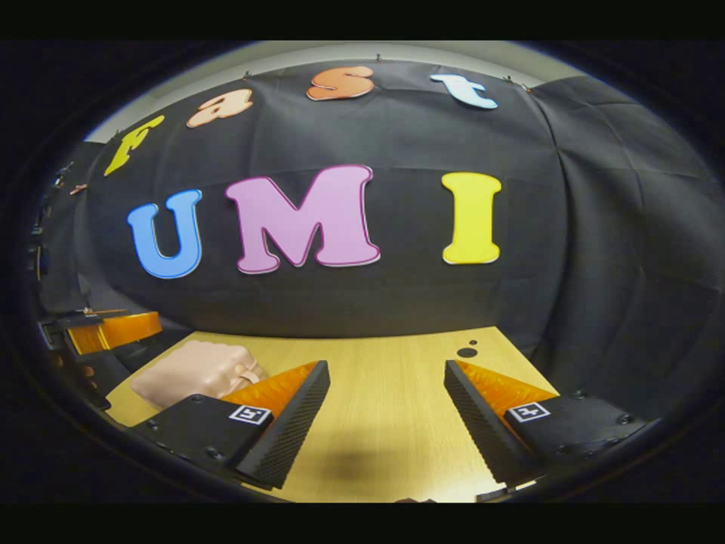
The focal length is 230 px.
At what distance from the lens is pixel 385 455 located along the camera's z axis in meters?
0.244

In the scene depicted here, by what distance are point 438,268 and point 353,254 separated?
0.213 metres

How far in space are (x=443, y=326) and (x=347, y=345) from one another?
285mm

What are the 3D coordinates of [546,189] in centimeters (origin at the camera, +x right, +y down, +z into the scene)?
(54.6, -31.0, 46.3)

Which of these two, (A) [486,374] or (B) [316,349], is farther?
(B) [316,349]

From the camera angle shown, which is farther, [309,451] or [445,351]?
[445,351]

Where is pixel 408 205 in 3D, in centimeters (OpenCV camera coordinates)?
(10.3, -17.6, 49.7)

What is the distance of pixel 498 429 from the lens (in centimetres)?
5.2

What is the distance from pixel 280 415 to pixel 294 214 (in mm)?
487

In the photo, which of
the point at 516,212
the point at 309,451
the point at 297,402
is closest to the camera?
the point at 297,402

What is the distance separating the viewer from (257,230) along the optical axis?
0.499 meters

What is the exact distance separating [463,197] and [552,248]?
0.376m

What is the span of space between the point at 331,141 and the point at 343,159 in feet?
0.214

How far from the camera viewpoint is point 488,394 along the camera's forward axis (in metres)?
0.082

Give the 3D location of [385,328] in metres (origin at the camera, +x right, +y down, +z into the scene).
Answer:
(0.063, 0.177, 0.619)

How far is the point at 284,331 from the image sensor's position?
24.49 inches

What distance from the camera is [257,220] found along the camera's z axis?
49.0 centimetres

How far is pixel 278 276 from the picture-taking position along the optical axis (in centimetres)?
54.8

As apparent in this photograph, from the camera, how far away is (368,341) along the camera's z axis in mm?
617

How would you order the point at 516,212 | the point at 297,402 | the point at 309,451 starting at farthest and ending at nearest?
the point at 516,212, the point at 309,451, the point at 297,402

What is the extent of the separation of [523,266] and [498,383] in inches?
24.12

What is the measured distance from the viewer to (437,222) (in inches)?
20.11

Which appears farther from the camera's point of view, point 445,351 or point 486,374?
point 445,351
